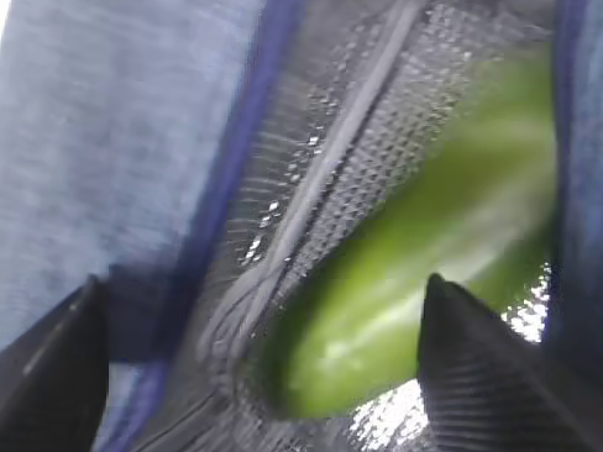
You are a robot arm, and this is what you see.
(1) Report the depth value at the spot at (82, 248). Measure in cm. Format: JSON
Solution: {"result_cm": 11.8}
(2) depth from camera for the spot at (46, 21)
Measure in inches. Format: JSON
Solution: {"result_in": 4.1}
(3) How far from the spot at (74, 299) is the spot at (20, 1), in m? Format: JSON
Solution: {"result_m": 0.053}
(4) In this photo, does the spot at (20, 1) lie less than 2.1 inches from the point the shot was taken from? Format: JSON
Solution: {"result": false}
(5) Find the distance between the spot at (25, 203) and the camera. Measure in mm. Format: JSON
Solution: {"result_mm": 113}
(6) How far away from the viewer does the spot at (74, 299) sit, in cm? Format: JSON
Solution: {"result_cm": 10.6}
